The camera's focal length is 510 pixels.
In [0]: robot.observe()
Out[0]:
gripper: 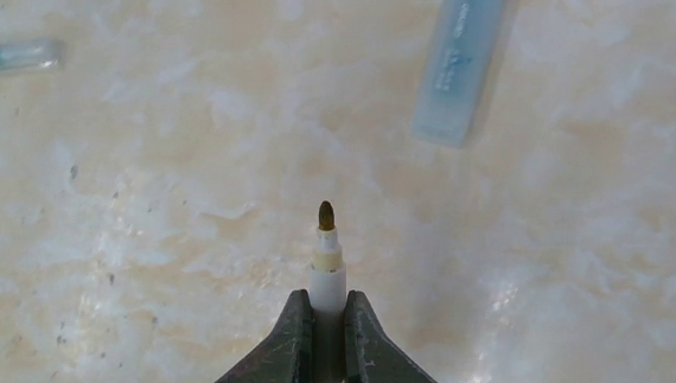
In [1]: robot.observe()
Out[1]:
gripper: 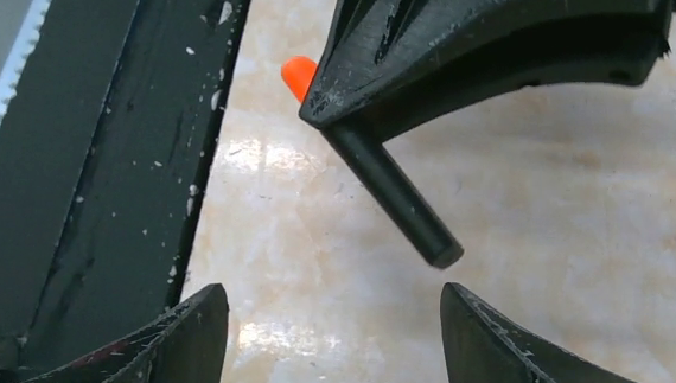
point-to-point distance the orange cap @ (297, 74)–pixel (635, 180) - 19.8 cm
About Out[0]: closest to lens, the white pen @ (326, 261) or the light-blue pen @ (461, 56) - The white pen
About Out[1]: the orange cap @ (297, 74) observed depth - 21.8 cm
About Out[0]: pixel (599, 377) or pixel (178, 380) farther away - Pixel (178, 380)
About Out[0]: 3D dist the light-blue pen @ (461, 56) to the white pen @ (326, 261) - 12.8 cm
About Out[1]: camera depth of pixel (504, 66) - 19.5 cm
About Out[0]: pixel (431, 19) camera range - 23.0 cm
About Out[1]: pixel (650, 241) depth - 26.6 cm
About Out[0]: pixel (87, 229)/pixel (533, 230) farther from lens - Pixel (87, 229)
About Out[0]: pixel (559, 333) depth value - 20.9 cm
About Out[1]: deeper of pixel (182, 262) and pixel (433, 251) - Pixel (182, 262)
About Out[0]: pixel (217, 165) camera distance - 24.2 cm
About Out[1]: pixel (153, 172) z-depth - 28.2 cm
